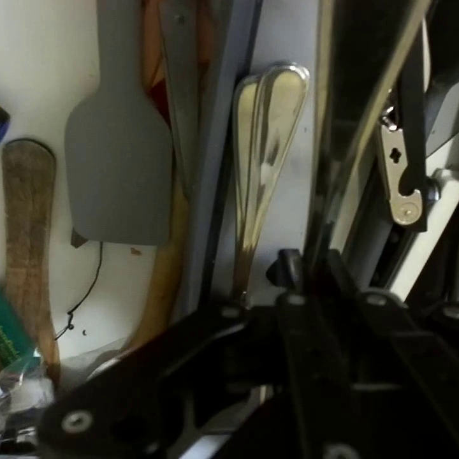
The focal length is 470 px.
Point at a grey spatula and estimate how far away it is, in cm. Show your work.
Pixel: (118, 132)
Edges: (67, 122), (164, 122)
Size in pixels = 164 - 67 = 97 px
Actual size ≈ 4.7 cm
Distance from the camera = focal length × actual size / size in pixels = 470 × 4.7 / 97 = 22.8 cm
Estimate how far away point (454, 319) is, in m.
0.12
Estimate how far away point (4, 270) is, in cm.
28.1
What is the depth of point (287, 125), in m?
0.22
